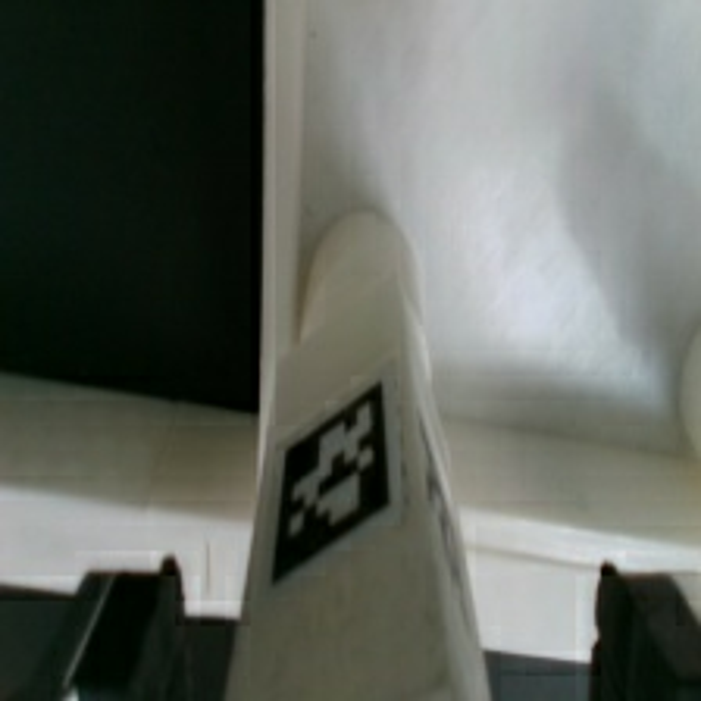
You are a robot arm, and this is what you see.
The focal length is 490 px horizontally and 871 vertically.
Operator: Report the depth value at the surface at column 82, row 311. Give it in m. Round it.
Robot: 0.15 metres, roughly.
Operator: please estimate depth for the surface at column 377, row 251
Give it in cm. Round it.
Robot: 13 centimetres or so.
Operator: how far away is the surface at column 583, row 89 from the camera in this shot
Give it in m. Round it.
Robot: It's about 0.13 metres away.
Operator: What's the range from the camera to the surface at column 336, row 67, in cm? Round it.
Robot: Approximately 13 centimetres.
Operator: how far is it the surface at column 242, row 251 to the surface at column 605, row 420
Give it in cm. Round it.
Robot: Estimated: 12 centimetres.
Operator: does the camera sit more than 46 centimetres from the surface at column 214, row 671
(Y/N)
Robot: N
